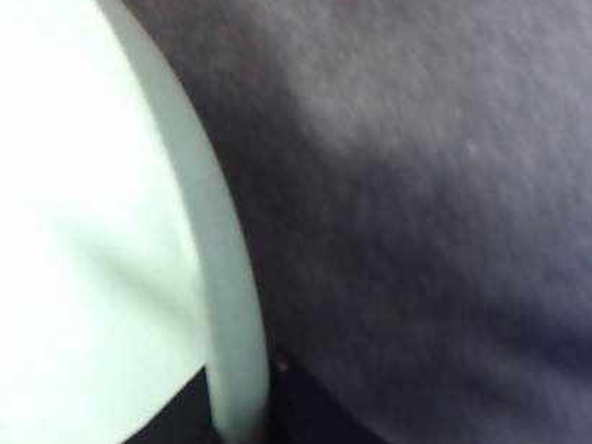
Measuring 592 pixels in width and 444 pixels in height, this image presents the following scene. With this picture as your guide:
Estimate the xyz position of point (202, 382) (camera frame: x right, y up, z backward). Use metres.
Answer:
(-0.016, -0.027, -0.109)

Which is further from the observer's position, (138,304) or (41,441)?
(41,441)

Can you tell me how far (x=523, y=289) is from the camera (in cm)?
13.1

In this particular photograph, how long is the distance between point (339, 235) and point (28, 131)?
98 mm

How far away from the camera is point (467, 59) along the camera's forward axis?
13.3 cm

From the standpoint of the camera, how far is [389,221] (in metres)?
0.144

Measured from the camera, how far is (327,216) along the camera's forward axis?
153 millimetres

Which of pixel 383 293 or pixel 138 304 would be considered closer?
pixel 383 293

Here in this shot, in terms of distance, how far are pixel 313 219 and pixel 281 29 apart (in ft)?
0.149

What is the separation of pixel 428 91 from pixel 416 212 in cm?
2.5

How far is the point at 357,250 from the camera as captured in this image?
149 millimetres

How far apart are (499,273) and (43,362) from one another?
0.468 feet

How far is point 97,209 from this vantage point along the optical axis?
0.173 m

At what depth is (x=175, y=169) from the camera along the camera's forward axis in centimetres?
9.7

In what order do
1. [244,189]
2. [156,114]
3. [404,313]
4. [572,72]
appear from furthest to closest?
[244,189] > [404,313] > [572,72] > [156,114]

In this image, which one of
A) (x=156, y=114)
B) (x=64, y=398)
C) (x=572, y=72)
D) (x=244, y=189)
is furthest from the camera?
(x=64, y=398)

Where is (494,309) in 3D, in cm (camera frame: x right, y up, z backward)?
(4.0, -1.7, -13.4)

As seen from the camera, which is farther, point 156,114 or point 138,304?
point 138,304

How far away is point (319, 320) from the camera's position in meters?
0.156

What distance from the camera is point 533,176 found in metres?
0.128

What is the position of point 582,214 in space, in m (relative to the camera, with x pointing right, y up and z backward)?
(0.052, 0.001, -0.124)

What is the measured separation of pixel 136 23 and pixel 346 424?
0.075 meters

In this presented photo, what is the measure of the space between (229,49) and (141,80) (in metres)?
0.067
